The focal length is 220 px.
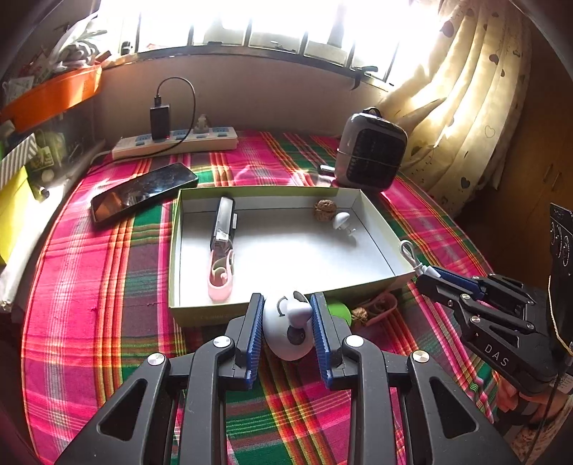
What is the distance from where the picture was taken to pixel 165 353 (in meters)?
0.139

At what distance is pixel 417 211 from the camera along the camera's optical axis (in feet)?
1.240

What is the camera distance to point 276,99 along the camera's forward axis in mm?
470

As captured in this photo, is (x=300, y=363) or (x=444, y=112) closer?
(x=300, y=363)

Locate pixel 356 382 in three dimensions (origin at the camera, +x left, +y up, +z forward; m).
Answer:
(-0.024, -0.049, 0.064)

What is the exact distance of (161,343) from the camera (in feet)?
0.470

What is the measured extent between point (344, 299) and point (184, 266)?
0.497ft

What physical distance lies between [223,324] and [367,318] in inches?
4.97

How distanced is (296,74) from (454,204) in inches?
32.39

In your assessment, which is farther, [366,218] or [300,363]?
[366,218]

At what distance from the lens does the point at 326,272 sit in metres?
0.227

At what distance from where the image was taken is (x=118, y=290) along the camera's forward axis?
0.161 metres

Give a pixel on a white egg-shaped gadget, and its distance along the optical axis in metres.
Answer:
(286, 339), 0.104 metres

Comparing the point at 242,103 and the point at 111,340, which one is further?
the point at 242,103

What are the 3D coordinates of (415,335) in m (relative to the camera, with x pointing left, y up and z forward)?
(-0.137, -0.098, 0.191)

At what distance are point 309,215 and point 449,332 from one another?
23.6 cm

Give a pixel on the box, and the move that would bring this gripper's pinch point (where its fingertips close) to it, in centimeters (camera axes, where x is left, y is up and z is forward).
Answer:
(379,229), offset (-11.9, 5.3, 13.4)

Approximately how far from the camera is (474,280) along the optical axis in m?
0.133

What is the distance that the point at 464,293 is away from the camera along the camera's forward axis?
12.0cm
